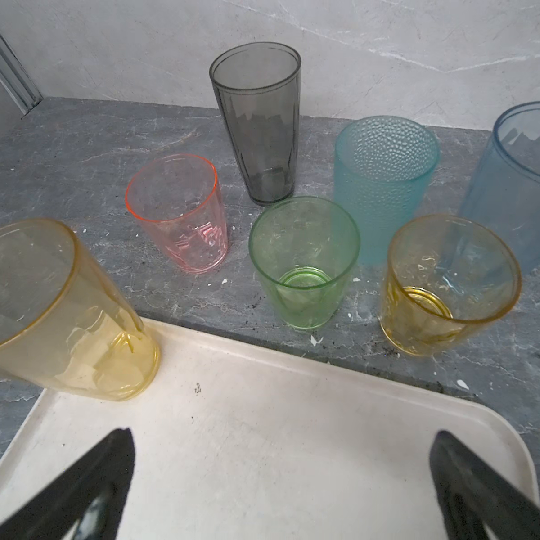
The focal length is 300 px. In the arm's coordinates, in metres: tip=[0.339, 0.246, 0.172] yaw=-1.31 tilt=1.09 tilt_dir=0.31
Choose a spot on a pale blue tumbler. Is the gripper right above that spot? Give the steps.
Pale blue tumbler: pixel (388, 192)
Going straight down, the gripper lands at: (303, 477)
Offset right in the image ≈ 0.070 m
Offset up in the image ≈ 0.160 m
Image right, in the arm's axes = (cos(yaw), sin(yaw)) = (cos(-1.31), sin(-1.31)) = (0.258, -0.966)
Image up, in the arm's axes = (-sin(yaw), cos(yaw)) = (0.966, 0.258)
Move = offset right × image right + offset up × image up = 0.070 × (0.258, -0.966) + 0.160 × (0.966, 0.258) = (0.173, -0.026) m
New position = tip + move = (0.339, 0.246) + (0.173, -0.026) = (0.512, 0.220) m
Length of the move = √(0.173² + (-0.026)²) = 0.175 m
Lined up (within 0.02 m)? 0.175 ≥ 0.02, so no
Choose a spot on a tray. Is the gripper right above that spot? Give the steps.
Tray: pixel (283, 445)
Going straight down, the gripper lands at: (303, 477)
Offset right in the image ≈ -0.014 m
Offset up in the image ≈ 0.020 m
Image right, in the arm's axes = (cos(yaw), sin(yaw)) = (cos(-1.31), sin(-1.31)) = (0.258, -0.966)
Image up, in the arm's axes = (-sin(yaw), cos(yaw)) = (0.966, 0.258)
Move = offset right × image right + offset up × image up = -0.014 × (0.258, -0.966) + 0.020 × (0.966, 0.258) = (0.016, 0.019) m
New position = tip + move = (0.339, 0.246) + (0.016, 0.019) = (0.355, 0.265) m
Length of the move = √(0.016² + 0.019²) = 0.025 m
Lined up (within 0.02 m)? 0.025 ≥ 0.02, so no
